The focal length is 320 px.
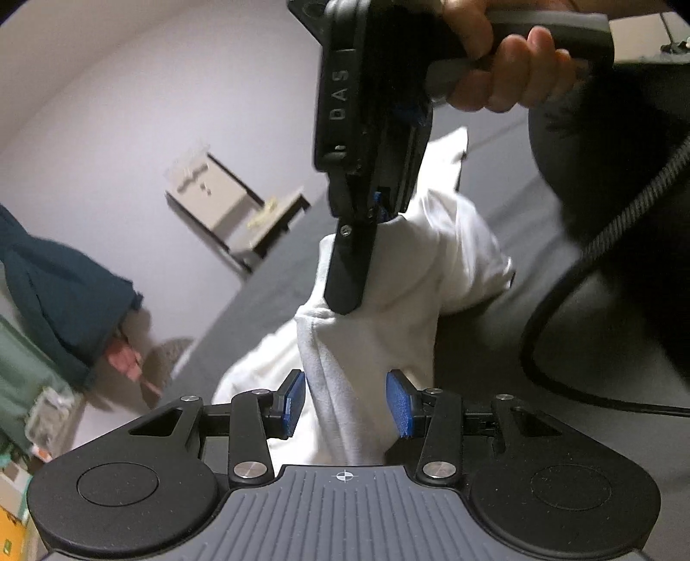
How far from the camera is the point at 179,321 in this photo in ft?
5.373

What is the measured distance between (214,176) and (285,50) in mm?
1176

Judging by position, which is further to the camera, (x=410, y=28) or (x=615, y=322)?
(x=615, y=322)

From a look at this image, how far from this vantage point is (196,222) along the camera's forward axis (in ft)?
5.423

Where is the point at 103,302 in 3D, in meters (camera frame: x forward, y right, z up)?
(1.118, -1.033, -0.012)

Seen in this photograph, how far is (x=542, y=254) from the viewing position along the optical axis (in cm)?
24.8

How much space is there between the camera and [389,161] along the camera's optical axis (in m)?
0.144

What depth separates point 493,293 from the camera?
0.261 m

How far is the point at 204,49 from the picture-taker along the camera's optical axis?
1.537m

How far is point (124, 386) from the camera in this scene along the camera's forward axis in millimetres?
1366

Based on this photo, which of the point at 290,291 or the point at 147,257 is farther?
the point at 147,257

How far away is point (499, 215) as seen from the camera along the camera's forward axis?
322mm

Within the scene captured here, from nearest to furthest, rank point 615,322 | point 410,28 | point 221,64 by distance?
point 410,28 < point 615,322 < point 221,64

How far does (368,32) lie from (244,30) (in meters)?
2.495

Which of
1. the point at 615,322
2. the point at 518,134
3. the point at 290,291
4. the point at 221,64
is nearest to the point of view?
the point at 615,322

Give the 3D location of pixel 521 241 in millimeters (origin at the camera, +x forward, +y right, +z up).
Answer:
(275, 173, 56)

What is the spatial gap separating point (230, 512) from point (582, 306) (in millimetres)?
255

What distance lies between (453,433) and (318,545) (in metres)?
0.047

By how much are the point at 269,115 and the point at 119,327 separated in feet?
5.166

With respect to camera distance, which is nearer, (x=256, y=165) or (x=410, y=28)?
(x=410, y=28)

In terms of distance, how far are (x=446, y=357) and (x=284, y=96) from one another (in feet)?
7.255

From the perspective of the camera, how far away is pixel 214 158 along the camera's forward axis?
166.7 centimetres

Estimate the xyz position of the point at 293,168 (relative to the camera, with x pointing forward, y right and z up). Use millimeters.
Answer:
(1945, -318, 842)
